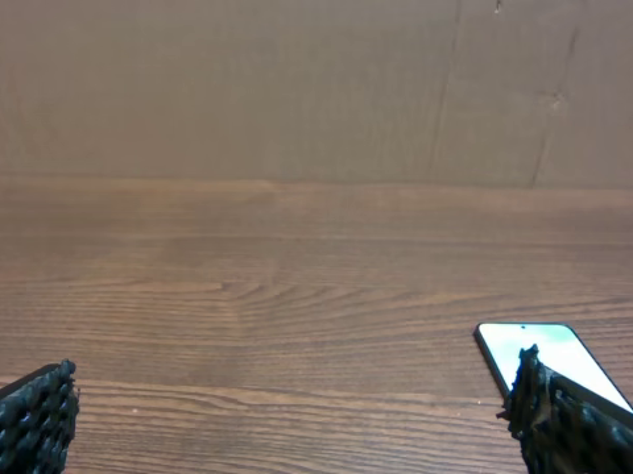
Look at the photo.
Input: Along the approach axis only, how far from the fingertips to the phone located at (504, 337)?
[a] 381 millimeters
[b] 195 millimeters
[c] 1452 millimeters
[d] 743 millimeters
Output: [b]
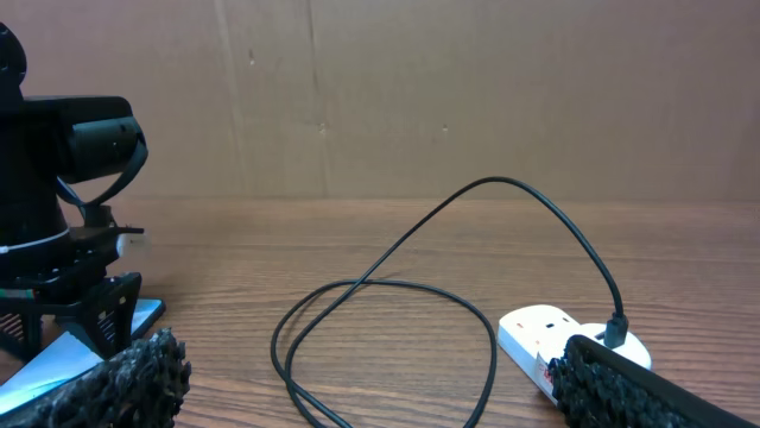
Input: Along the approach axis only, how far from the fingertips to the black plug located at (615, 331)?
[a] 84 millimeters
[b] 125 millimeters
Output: [b]
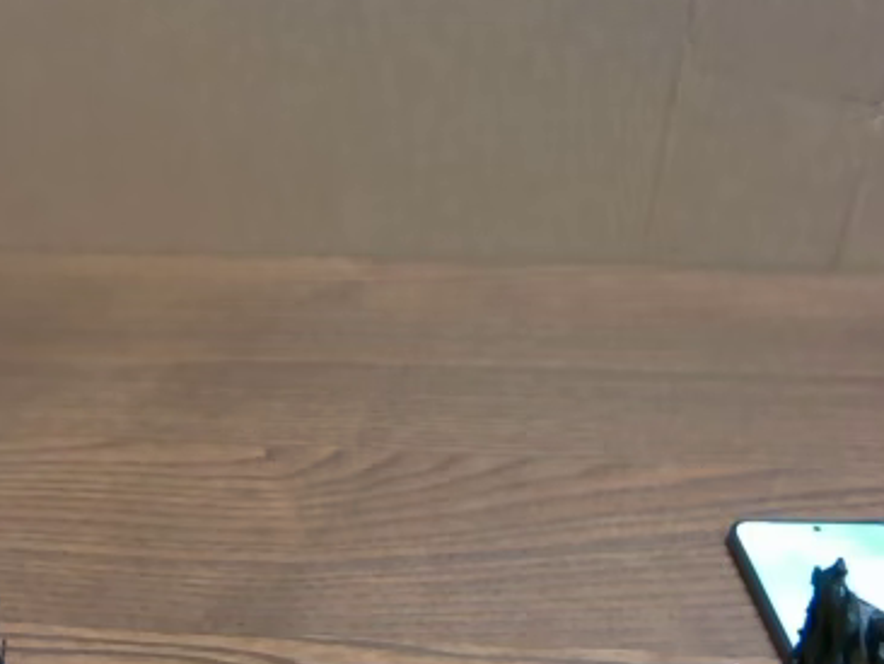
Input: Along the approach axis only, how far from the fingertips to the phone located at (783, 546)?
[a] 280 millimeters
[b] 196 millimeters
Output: [b]
